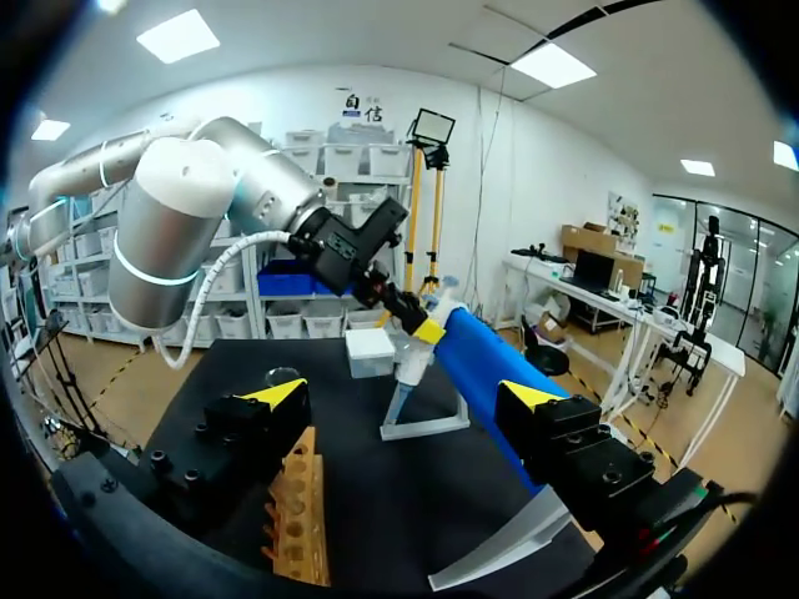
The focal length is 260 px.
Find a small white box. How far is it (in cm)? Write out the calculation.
Position in the image: (370, 348)
Endpoints: (349, 355), (393, 351)
Size in pixels = √((393 − 349)² + (355 − 351)²) = 44 px
Real size ≈ 10.2 cm
Depth = focal length × real size ÷ size in pixels = 260 × 10.2 ÷ 44 = 60.3 cm
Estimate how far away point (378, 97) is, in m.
1.961
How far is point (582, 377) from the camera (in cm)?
176.3
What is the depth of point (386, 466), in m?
0.353
